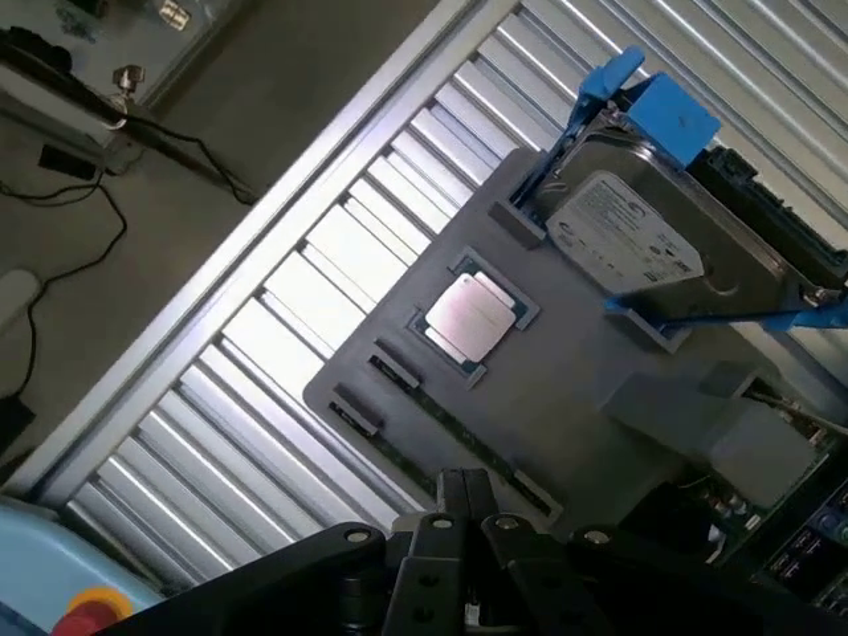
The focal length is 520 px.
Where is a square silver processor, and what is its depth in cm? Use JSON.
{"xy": [469, 318], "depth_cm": 30.3}
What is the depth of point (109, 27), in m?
1.049
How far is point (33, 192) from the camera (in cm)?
124.0
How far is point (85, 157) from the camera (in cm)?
111.4
